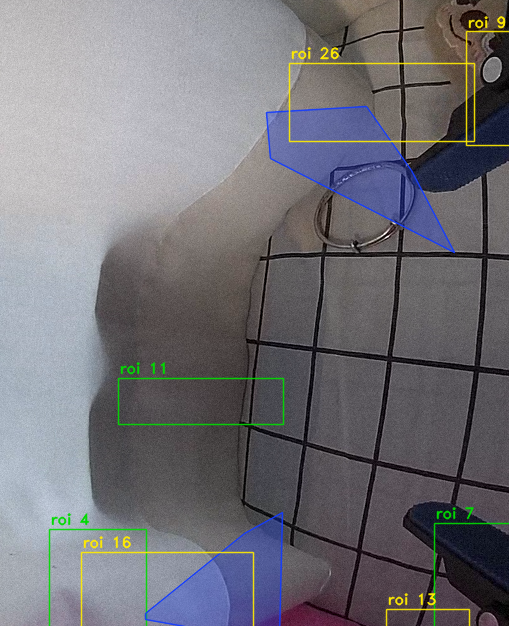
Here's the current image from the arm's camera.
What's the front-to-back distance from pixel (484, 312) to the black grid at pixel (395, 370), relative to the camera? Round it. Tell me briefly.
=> 0.02 meters, approximately.
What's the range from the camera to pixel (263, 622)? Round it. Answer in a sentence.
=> It's roughly 0.15 meters from the lens.
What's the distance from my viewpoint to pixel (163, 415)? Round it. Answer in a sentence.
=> Its depth is about 0.18 meters.
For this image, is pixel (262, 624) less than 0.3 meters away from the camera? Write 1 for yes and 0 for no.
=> 1
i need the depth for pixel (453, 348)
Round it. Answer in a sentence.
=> It's roughly 0.15 meters from the lens.
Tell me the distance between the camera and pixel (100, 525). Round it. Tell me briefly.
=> Estimated at 0.14 meters.
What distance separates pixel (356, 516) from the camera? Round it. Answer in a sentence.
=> Its depth is about 0.16 meters.
